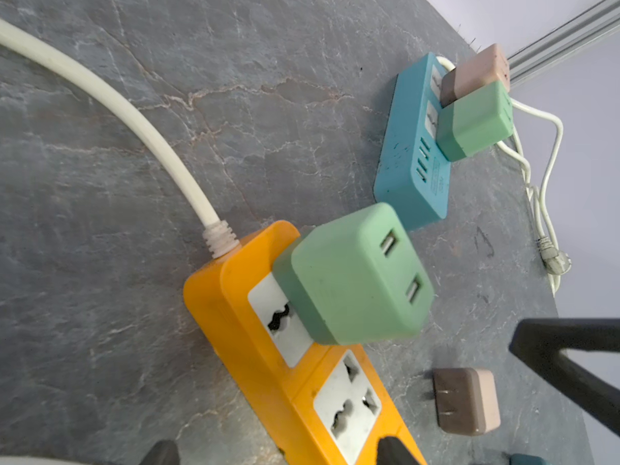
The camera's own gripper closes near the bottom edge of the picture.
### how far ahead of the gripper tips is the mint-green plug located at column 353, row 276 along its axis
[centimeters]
Approx. 3.7 cm.

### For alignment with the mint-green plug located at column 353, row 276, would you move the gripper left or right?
Right.

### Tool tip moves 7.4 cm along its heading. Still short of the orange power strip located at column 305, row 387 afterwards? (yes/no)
No.

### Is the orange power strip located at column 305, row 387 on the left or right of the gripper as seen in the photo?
Right.

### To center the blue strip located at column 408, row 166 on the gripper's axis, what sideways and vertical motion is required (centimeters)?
Right: 9.8 cm, then up: 3.7 cm.

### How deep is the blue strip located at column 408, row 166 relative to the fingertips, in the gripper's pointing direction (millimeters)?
Approx. 180 mm.

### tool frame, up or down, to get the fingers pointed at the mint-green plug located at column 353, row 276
Up.

